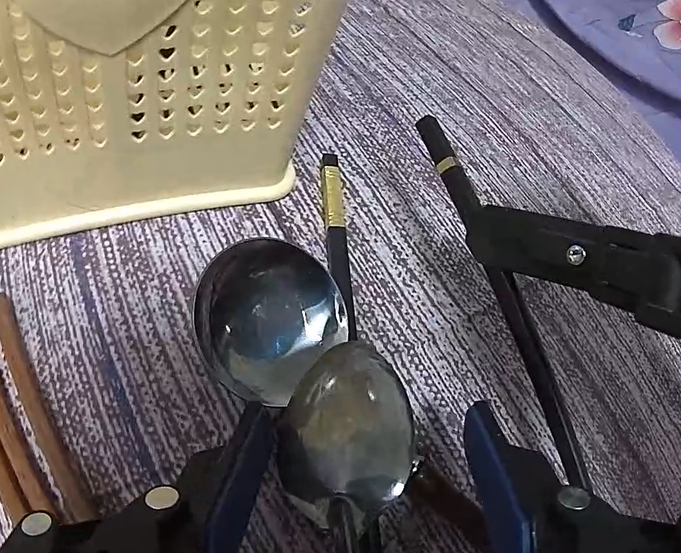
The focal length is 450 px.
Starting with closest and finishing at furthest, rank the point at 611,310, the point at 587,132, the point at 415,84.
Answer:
the point at 611,310
the point at 415,84
the point at 587,132

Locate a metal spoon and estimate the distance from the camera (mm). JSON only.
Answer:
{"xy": [348, 430], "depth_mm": 103}

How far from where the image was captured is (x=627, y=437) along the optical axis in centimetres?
15.1

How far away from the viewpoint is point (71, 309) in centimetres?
12.7

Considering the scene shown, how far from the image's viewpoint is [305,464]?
4.06 inches

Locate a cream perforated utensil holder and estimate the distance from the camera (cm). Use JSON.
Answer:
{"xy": [103, 20], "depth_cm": 8.6}

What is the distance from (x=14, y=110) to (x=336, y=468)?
0.425 ft

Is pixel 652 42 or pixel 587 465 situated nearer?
pixel 587 465

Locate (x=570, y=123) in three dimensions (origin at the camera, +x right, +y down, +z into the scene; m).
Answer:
(0.167, -0.115, 0.286)

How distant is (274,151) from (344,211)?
3.7 centimetres

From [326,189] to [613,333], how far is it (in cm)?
14.5

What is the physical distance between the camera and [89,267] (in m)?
0.14

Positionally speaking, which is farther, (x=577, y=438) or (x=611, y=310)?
(x=611, y=310)

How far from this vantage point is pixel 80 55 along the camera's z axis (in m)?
0.09

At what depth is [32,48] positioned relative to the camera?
8.2cm

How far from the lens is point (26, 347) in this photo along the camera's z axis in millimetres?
115

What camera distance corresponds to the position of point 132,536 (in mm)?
63

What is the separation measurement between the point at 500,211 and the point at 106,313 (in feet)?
0.41

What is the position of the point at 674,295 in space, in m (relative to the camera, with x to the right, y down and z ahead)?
(0.059, 0.003, 0.064)

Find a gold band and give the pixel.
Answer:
(333, 203)
